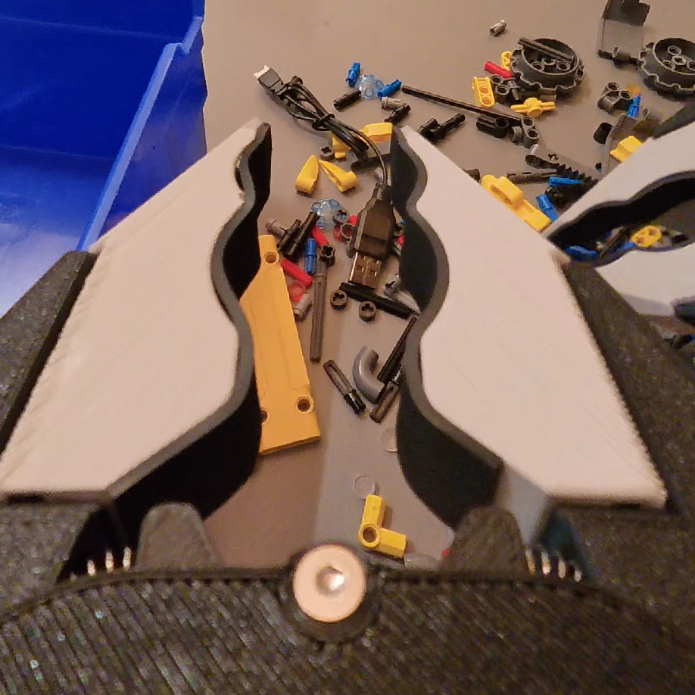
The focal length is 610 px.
the black USB plug at (372,237) camera depth (cm): 26.0
camera proximity pixel (42,499) vs the long yellow panel at (282,344): pixel (42,499)
camera depth of pixel (307,63) (cm): 31.1
pixel (562,55) distance to camera (cm): 30.0
depth excess of pixel (507,128) over pixel (197,27) (cm): 9.7
